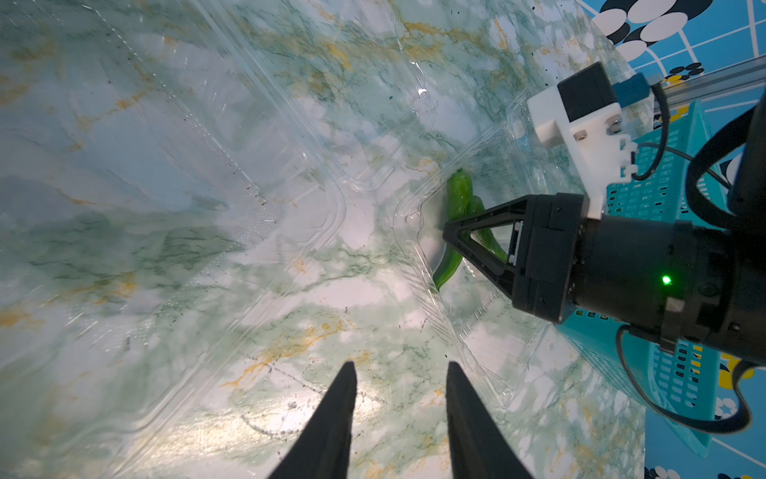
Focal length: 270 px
The straight-line distance between the gripper tips and the small green pepper at (x=459, y=183) is 18 centimetres.
